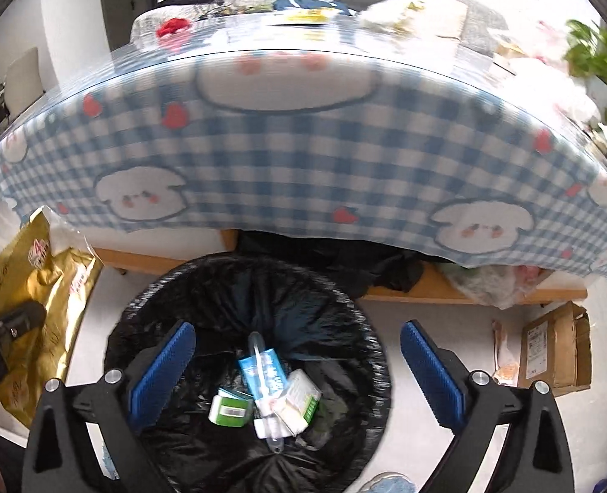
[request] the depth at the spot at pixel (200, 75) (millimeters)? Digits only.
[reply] 117
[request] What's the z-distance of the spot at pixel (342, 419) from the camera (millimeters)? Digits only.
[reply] 229
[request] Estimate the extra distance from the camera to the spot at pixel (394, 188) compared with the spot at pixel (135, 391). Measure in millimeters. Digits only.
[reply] 125
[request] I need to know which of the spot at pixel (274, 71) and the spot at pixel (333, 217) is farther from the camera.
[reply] spot at pixel (333, 217)
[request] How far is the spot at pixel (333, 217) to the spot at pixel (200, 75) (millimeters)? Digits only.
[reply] 155
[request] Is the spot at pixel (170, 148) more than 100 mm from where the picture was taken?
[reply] yes
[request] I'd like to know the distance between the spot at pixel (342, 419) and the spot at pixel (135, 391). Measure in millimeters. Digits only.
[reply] 243
